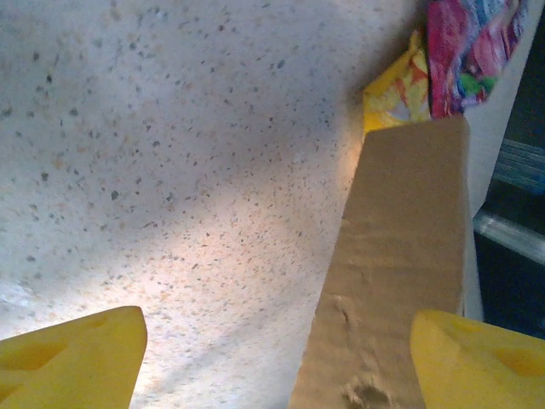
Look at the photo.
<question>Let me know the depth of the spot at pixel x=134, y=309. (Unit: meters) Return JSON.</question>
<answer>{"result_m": 0.089}</answer>
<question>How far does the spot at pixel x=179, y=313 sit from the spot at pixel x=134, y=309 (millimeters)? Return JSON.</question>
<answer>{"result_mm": 130}</answer>
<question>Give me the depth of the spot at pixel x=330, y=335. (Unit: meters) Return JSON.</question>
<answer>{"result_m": 0.135}</answer>
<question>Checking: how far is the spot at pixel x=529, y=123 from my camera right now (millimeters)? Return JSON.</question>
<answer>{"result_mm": 560}</answer>
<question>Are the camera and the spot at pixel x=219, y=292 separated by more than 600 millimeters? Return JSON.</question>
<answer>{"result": false}</answer>
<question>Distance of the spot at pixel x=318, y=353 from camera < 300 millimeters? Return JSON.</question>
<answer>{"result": true}</answer>
